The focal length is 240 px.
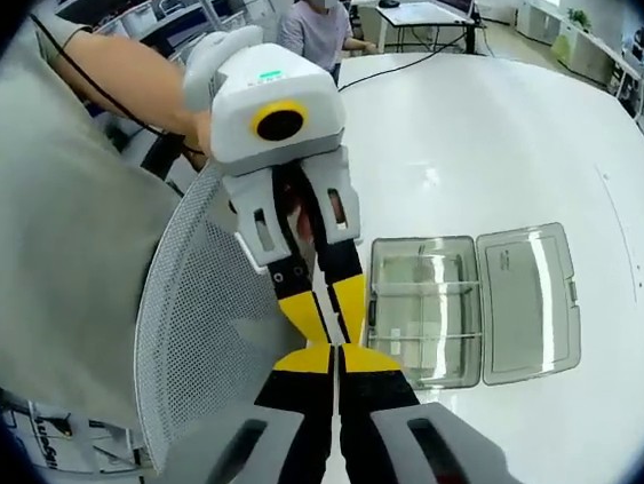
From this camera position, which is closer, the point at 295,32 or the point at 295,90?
the point at 295,90

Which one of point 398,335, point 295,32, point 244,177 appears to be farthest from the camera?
point 295,32

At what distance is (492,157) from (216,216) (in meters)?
0.424

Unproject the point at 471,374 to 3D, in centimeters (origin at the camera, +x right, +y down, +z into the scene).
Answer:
(14.8, 13.3, 17.9)

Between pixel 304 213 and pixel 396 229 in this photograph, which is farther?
pixel 396 229

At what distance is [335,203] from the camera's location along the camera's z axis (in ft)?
0.494

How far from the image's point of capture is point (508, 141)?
315 millimetres

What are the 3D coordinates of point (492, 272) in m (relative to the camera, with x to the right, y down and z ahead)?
(0.186, 0.035, 0.216)

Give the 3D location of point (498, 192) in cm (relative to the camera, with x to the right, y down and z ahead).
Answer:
(26.4, -7.3, 28.7)

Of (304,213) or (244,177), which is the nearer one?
(244,177)

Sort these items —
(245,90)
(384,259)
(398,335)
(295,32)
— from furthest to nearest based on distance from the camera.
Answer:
(295,32), (384,259), (398,335), (245,90)

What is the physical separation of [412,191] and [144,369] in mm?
398

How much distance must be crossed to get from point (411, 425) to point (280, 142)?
0.440ft

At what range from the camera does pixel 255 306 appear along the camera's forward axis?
282mm

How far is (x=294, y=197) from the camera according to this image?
0.172m

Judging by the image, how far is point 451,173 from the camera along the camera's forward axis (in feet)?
1.062

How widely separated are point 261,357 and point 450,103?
56.4 centimetres

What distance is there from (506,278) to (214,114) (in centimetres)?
29.1

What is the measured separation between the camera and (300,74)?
3.39 inches

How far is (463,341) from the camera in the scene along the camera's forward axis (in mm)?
225

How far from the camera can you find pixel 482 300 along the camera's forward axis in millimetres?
201

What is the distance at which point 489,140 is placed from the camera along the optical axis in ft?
1.076

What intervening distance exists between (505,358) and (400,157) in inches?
12.83
